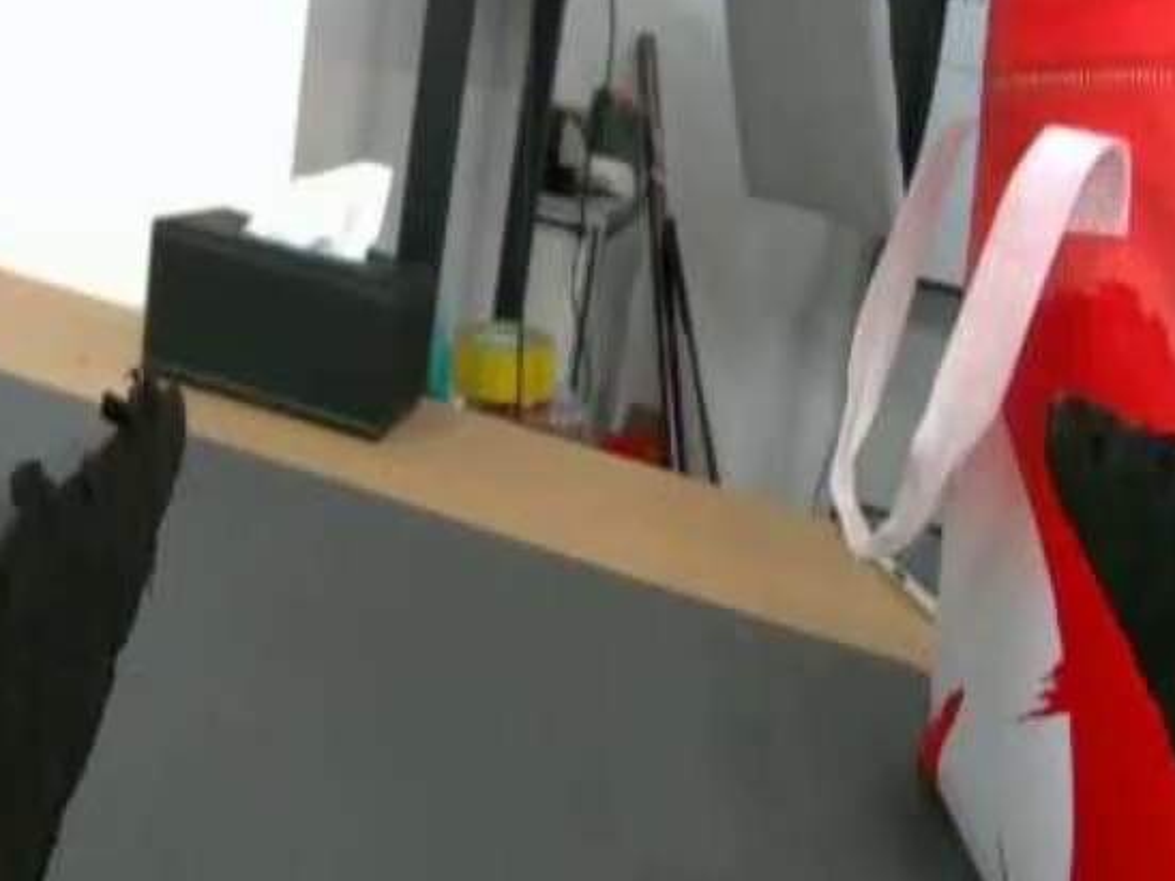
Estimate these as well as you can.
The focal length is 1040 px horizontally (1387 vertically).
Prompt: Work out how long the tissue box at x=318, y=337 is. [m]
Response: Somewhere around 0.218 m.

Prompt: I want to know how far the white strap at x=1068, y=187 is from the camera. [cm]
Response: Its depth is about 30.0 cm.

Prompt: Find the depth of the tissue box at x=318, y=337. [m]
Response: Depth: 0.766 m.

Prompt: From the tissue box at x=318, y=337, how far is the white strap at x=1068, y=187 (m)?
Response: About 0.561 m, straight-line.

